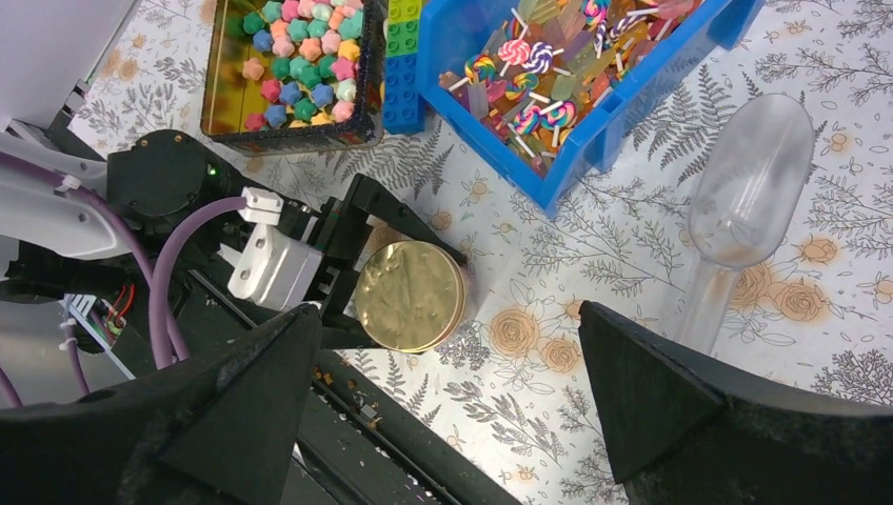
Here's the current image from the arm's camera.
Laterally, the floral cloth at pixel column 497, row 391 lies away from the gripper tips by 39 millimetres to the right.
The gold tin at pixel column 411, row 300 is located 190 millimetres from the end effector's fingertips.
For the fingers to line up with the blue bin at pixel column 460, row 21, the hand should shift 8 millimetres to the right.
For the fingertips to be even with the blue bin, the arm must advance 269 millimetres.
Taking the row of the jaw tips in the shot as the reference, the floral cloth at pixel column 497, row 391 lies below it.
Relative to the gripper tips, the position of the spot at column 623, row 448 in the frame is lower.
